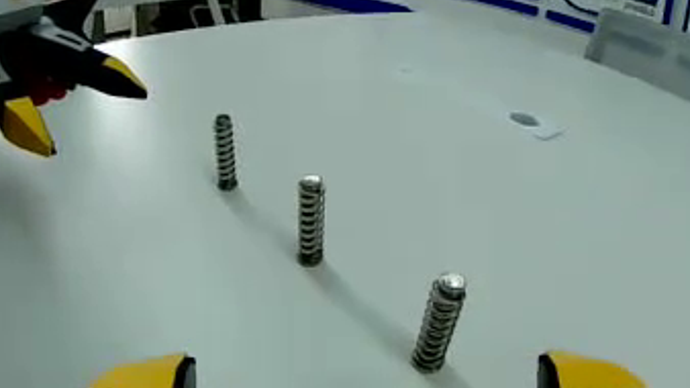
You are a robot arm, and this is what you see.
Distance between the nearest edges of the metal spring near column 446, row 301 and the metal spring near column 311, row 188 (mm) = 87
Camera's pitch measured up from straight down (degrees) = 58
